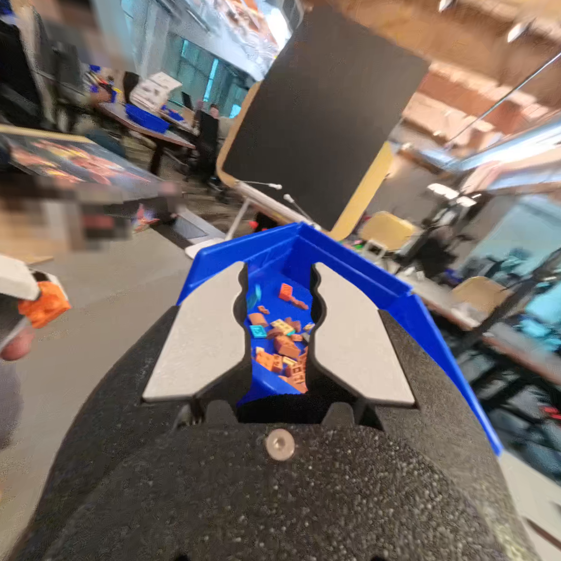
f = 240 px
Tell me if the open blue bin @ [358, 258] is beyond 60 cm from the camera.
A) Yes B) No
B)
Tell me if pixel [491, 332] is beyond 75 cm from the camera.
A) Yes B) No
A)
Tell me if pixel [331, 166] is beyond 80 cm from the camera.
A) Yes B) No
B)
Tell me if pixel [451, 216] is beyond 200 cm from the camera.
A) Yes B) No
B)
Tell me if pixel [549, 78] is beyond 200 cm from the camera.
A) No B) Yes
B)
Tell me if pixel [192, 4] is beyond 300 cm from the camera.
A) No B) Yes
B)
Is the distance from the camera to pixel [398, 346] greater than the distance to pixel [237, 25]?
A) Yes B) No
B)
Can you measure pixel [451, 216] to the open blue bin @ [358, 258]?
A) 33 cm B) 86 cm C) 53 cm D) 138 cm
D)
